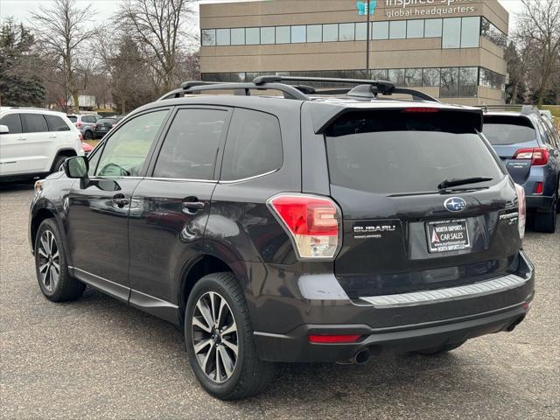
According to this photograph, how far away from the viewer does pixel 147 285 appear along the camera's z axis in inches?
165

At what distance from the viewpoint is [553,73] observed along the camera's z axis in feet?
207

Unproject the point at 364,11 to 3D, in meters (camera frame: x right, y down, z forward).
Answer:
(6.81, -16.00, 49.34)

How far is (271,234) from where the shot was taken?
3.17 metres

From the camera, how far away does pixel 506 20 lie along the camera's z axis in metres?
62.6

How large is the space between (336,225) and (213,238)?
795 millimetres

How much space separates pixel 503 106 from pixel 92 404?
778cm

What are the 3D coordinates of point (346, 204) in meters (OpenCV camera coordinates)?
(0.34, -0.03, 3.07)

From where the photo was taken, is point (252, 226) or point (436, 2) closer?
point (252, 226)

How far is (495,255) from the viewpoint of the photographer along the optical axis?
11.6 feet

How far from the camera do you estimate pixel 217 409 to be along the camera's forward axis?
11.5 ft

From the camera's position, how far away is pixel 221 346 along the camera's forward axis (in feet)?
11.7

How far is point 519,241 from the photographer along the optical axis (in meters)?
3.72

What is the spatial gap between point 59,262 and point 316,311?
10.4 ft

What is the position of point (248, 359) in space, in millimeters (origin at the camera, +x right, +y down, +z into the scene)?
(-169, 813, 3332)

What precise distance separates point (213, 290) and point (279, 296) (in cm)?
57

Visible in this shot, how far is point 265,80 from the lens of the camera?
3.81m

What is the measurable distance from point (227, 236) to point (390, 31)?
5530cm

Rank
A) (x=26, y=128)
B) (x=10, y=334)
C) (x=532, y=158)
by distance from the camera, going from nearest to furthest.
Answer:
(x=10, y=334) → (x=532, y=158) → (x=26, y=128)

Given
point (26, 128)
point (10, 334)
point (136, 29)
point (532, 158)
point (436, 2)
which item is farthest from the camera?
point (436, 2)

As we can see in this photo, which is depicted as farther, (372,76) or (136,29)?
(372,76)

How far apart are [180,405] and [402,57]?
5467cm

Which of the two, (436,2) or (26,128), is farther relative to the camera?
(436,2)
